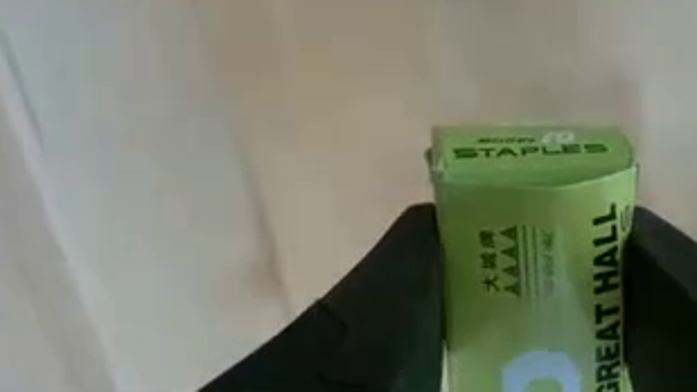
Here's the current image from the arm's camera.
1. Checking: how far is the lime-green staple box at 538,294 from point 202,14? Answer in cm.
~9.4 cm
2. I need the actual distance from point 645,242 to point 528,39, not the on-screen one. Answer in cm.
~7.3 cm
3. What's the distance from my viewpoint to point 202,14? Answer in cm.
~15.3 cm
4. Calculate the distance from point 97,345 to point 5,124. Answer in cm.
~5.4 cm
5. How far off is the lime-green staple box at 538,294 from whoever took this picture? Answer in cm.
~9.2 cm
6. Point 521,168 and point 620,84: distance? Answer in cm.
~7.6 cm
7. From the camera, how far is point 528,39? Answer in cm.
~15.0 cm
